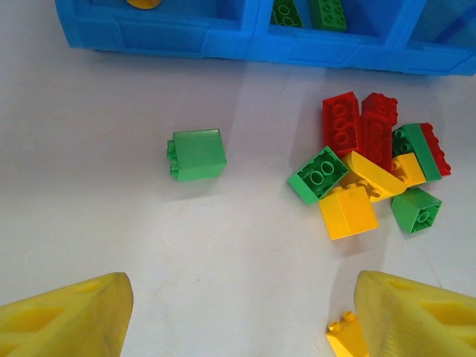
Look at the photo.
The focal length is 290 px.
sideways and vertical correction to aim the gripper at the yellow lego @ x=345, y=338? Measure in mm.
83 right / 141 down
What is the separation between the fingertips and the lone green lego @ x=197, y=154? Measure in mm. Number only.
151
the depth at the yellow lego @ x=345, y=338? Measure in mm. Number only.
228
